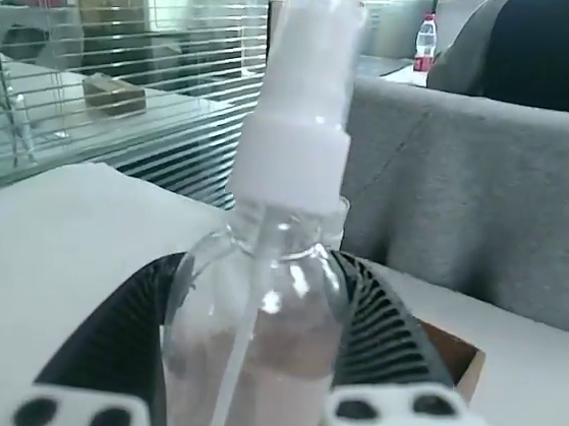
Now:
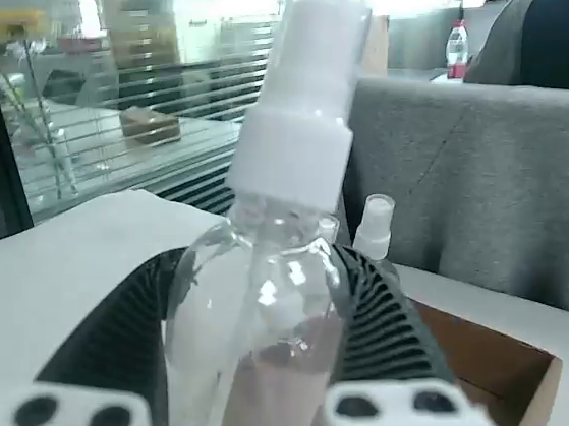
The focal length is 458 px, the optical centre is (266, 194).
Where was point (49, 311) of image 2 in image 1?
[2, 285]
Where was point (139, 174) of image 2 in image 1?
[102, 146]
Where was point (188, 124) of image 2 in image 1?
[155, 98]
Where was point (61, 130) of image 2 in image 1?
[21, 96]
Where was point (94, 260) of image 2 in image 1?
[50, 234]
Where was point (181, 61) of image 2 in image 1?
[151, 30]
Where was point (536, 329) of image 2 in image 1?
[469, 324]
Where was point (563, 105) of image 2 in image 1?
[512, 120]
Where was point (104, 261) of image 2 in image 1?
[61, 236]
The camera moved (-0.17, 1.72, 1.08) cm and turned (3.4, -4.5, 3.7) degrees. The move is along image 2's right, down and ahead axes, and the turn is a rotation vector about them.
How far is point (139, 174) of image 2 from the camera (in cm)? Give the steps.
Same point in image 1: (102, 146)
Lens distortion: small
Corrected for the turn = (102, 146) rotated by (-3.4, 4.5, -3.7) degrees = (140, 183)
Parallax in y = 183 - 174 = 9 px, too small to triangulate
Estimated depth ≈ 91.3 cm
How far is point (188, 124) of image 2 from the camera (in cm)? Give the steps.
Same point in image 1: (155, 98)
Lens distortion: small
Corrected for the turn = (155, 98) rotated by (-3.4, 4.5, -3.7) degrees = (188, 133)
Parallax in y = 133 - 124 = 9 px, too small to triangulate
Estimated depth ≈ 101.8 cm
